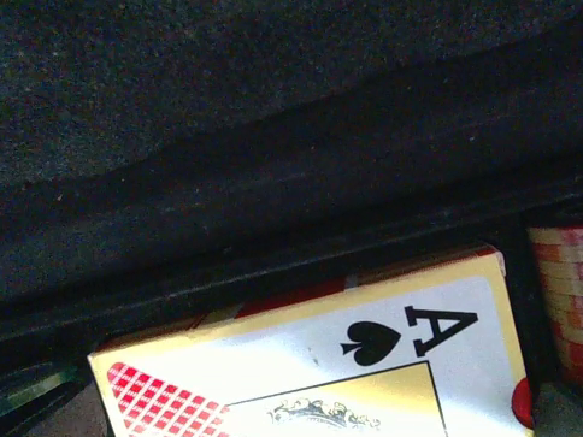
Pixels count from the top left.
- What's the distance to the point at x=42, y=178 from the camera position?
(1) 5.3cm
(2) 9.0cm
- 2
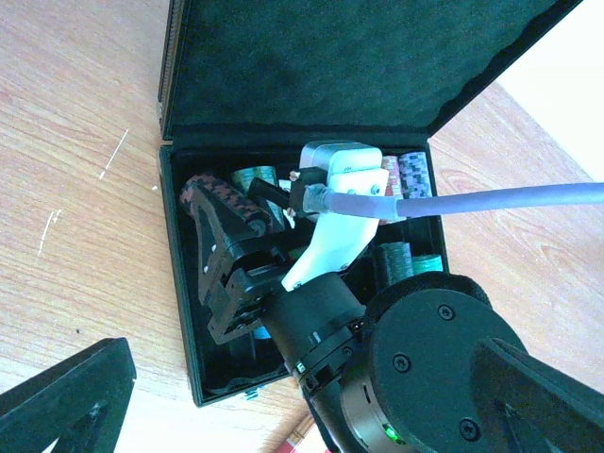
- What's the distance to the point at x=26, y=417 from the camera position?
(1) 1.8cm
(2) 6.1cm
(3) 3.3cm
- 2
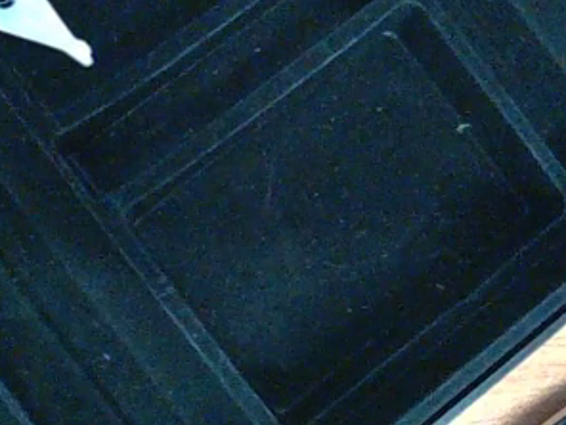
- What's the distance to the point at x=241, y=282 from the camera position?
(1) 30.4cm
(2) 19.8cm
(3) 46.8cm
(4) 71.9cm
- 2
